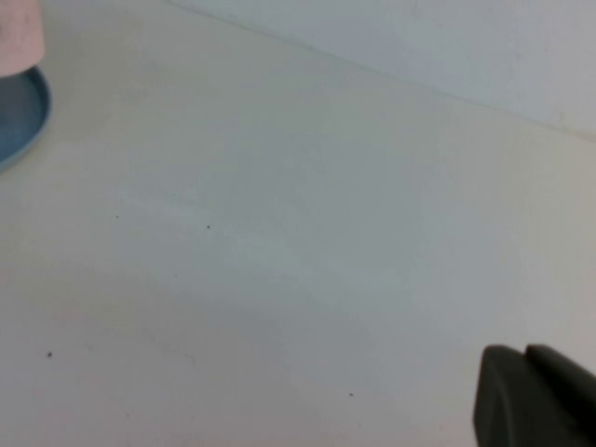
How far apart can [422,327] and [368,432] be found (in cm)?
8.5

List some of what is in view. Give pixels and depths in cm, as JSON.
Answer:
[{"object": "pink cup", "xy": [19, 38], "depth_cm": 27.9}]

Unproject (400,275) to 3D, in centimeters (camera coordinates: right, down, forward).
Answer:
(6.8, 2.6, 36.5)

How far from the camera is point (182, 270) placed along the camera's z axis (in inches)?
12.17

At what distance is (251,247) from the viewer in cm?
33.9

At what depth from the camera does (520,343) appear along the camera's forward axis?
35.7cm

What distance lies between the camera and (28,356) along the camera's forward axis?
0.813 feet

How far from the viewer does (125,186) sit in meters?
0.340

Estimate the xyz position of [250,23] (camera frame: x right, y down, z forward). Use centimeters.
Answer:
(-4.3, -20.4, 54.6)

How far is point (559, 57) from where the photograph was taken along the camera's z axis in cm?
56.7

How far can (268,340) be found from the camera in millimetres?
295

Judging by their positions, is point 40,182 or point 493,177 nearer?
point 40,182

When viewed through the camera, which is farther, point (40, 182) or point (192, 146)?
point (192, 146)

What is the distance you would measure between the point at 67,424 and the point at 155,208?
139 mm

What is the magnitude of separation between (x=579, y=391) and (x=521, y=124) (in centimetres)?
55.3

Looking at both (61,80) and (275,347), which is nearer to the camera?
(275,347)

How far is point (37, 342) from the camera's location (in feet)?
0.833

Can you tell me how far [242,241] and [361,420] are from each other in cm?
12.4
